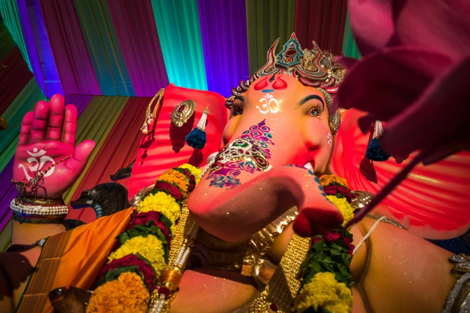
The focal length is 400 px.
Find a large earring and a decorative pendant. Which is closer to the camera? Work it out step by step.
Large earring: at (153, 114), depth ≈ 190.1 cm
Decorative pendant: at (198, 132), depth ≈ 159.3 cm
Comparison: 159.3 < 190.1
Closer to the camera: decorative pendant
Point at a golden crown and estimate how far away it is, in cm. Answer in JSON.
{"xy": [300, 69], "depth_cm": 156.3}
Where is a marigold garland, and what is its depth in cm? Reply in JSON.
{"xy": [144, 250], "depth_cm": 117.0}
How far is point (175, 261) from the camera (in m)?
1.27
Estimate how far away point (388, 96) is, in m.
0.73
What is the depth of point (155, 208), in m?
1.34
